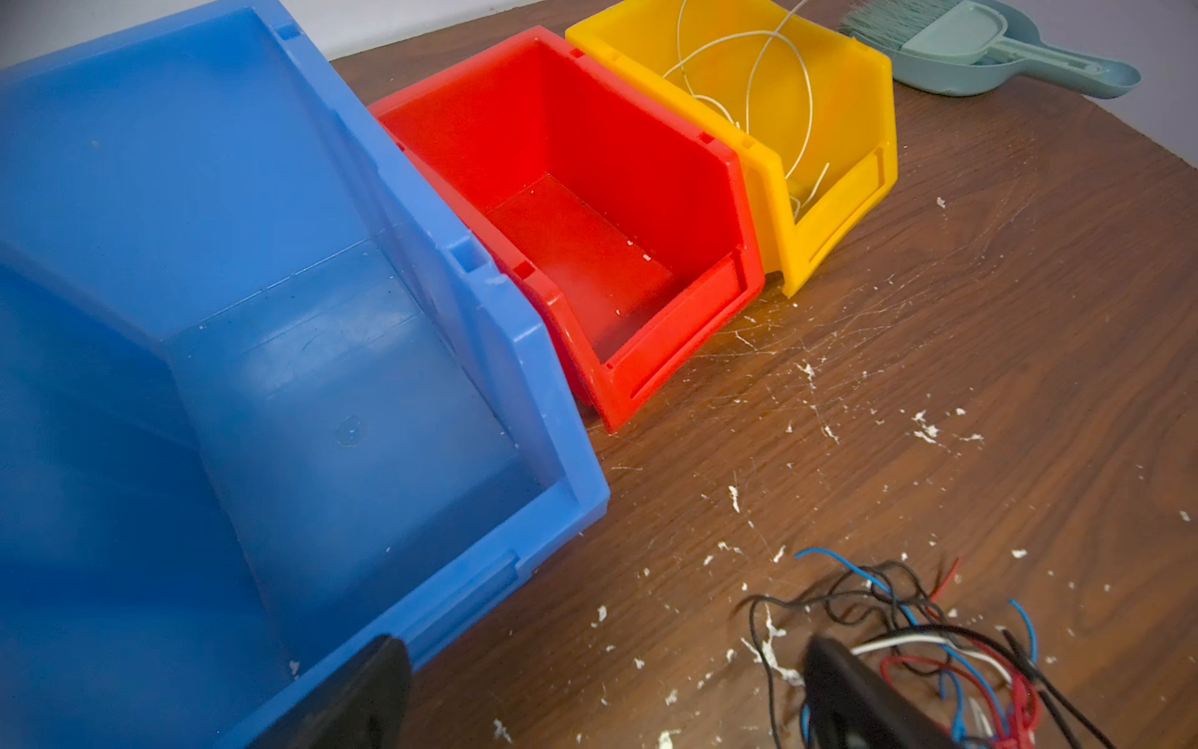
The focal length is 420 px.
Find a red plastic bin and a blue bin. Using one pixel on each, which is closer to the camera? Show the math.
Red plastic bin: at (601, 198), depth: about 27.8 cm
Blue bin: at (297, 459), depth: about 21.1 cm
Compare the depths: 21.1 < 27.8
Closer to the camera: blue bin
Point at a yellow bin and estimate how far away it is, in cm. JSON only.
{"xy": [629, 37], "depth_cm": 26.3}
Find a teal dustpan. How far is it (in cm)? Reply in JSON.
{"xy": [983, 45], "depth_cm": 35.9}
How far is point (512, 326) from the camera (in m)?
0.116
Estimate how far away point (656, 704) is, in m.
0.176
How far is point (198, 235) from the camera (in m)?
0.216
